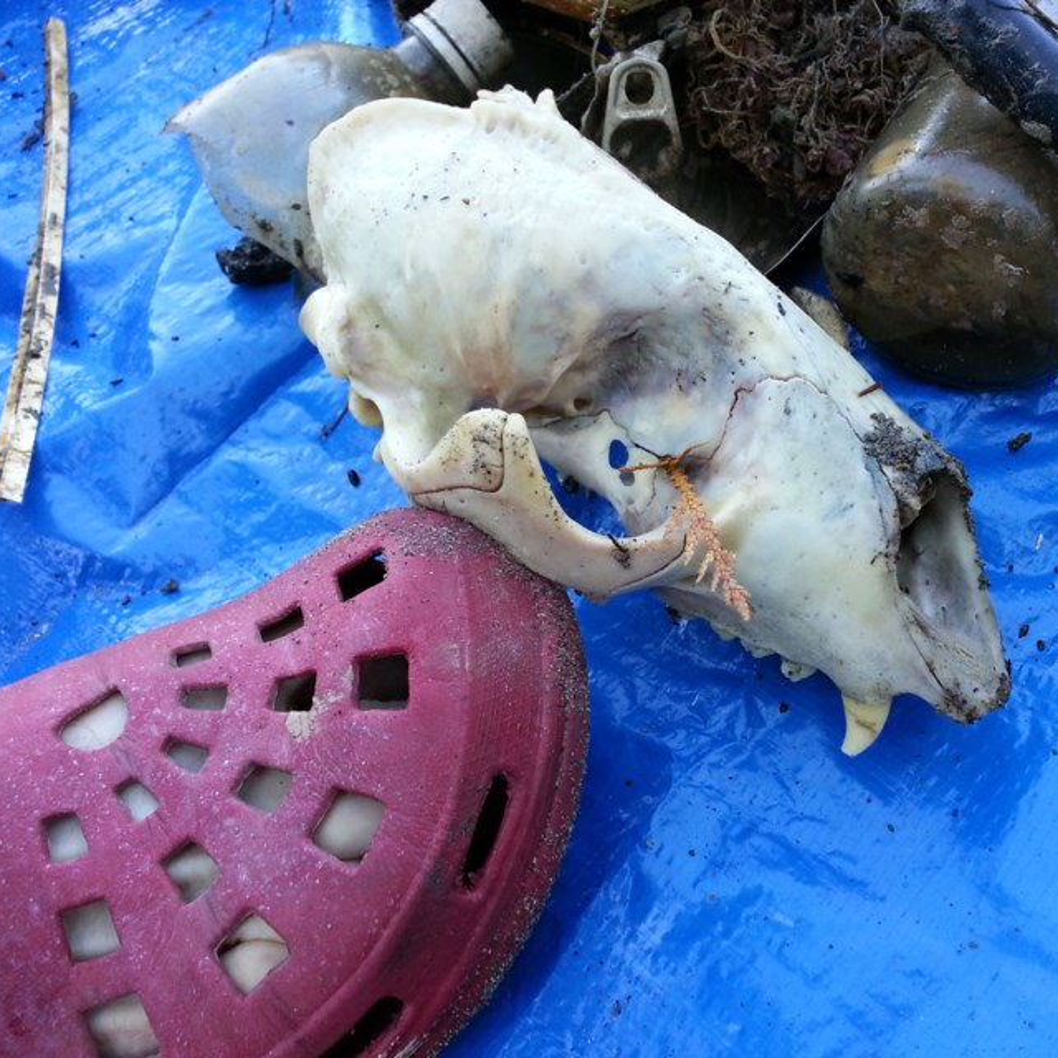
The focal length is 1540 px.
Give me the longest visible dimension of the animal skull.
At its longest, the animal skull measures roughly 220 mm.
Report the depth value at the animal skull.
From the viewpoint of this photo, the animal skull is 390 mm away.
